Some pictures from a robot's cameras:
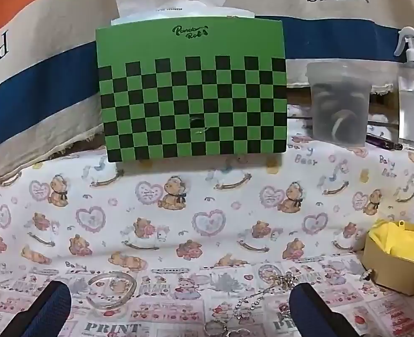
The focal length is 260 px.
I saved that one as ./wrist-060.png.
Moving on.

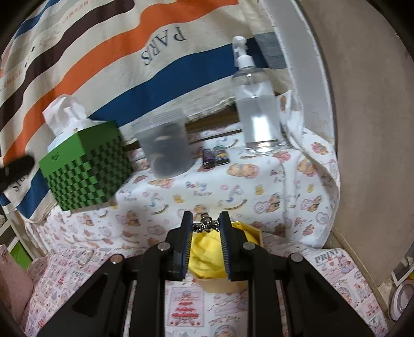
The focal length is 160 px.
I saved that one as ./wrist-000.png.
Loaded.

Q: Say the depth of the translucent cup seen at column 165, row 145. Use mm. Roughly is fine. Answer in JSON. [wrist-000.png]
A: {"estimate_mm": 242}
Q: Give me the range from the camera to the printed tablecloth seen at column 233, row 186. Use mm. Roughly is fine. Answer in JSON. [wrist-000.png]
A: {"estimate_mm": 238}
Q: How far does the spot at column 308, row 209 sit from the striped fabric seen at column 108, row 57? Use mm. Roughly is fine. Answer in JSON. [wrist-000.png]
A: {"estimate_mm": 522}
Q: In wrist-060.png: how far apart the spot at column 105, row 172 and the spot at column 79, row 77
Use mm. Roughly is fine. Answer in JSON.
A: {"estimate_mm": 118}
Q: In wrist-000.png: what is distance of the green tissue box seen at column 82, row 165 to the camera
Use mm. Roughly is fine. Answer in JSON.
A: {"estimate_mm": 208}
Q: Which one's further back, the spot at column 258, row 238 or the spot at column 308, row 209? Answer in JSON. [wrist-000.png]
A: {"estimate": "spot at column 308, row 209"}
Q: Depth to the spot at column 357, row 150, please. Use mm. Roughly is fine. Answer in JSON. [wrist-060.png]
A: {"estimate_mm": 281}
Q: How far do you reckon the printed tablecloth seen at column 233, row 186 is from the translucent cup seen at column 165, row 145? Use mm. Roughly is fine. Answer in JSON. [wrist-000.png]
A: {"estimate_mm": 123}
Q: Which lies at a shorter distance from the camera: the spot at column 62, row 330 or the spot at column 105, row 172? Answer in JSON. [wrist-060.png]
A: {"estimate": "spot at column 62, row 330"}
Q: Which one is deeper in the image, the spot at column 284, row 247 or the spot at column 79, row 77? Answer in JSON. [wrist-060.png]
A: {"estimate": "spot at column 284, row 247"}
